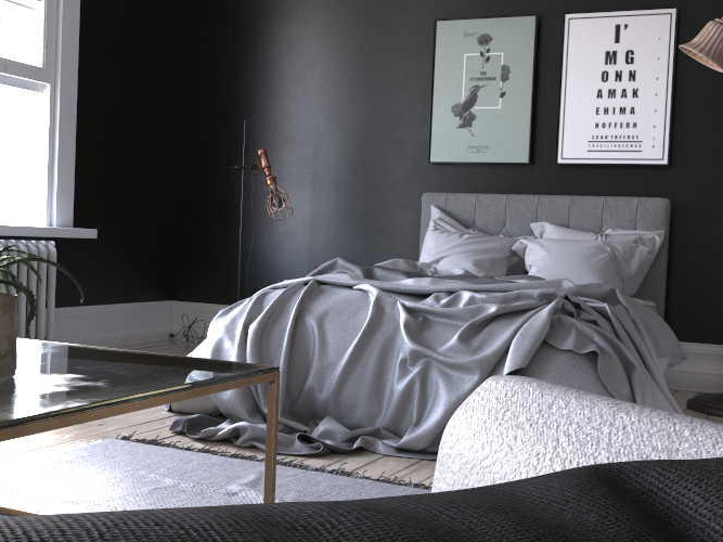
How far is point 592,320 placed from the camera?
4.28 meters

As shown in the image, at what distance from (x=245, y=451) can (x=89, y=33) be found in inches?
169

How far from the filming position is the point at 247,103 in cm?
795

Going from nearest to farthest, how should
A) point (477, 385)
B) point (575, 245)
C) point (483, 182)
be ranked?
point (477, 385) → point (575, 245) → point (483, 182)

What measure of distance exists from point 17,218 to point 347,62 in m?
2.74

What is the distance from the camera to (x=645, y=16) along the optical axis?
655 cm

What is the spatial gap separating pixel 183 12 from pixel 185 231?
1.86m

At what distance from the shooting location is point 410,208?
7.35 metres

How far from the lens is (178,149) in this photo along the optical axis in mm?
8250

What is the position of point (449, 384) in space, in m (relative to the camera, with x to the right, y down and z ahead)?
(0.38, 0.49, 4.16)

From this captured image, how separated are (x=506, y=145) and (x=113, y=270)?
3.20 m

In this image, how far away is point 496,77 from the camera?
700 centimetres

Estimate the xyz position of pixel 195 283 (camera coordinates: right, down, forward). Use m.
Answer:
(-1.41, 0.11, 8.19)

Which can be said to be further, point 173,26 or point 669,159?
point 173,26

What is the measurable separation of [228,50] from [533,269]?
3.41 meters

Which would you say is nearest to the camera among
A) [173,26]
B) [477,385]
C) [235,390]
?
[477,385]

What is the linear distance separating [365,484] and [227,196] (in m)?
4.80

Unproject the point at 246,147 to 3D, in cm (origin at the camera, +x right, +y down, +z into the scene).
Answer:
(-95, -102, 797)

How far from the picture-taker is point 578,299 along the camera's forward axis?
4.31m

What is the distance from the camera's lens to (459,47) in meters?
7.12

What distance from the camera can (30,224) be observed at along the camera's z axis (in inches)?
273

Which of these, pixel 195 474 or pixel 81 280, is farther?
pixel 81 280

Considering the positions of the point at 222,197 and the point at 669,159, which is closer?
the point at 669,159
